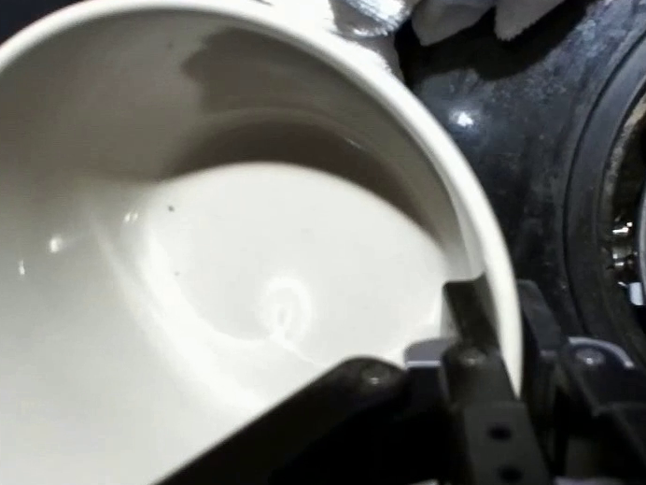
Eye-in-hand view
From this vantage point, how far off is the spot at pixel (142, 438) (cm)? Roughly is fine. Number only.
23
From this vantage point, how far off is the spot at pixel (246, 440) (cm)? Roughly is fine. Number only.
10
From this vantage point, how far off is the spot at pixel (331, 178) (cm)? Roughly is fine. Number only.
22
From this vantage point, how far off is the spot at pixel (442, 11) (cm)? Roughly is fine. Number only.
28
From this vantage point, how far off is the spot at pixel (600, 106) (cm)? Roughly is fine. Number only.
29
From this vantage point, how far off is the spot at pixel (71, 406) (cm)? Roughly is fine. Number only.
22
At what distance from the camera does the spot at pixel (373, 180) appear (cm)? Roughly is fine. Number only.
22
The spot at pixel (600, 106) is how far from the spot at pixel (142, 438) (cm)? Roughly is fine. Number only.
23
